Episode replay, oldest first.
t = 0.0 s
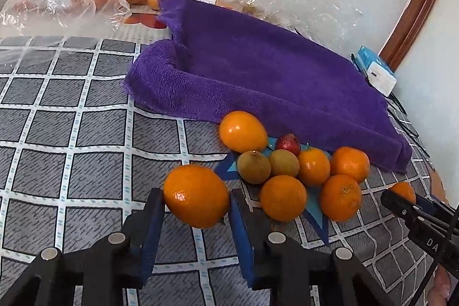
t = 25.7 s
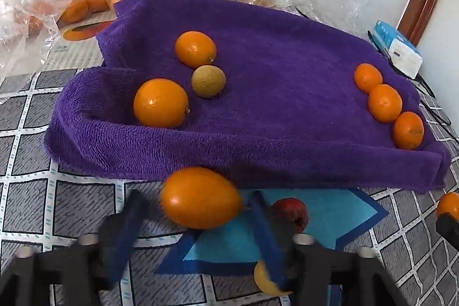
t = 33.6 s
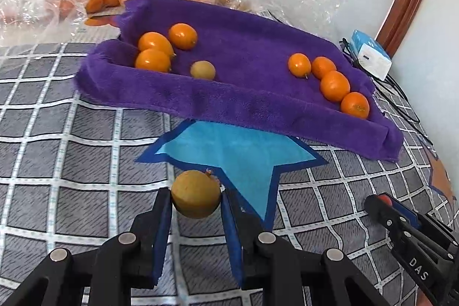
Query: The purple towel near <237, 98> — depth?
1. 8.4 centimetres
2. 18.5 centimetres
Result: 2
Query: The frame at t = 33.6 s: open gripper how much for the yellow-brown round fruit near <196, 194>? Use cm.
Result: 2.5 centimetres
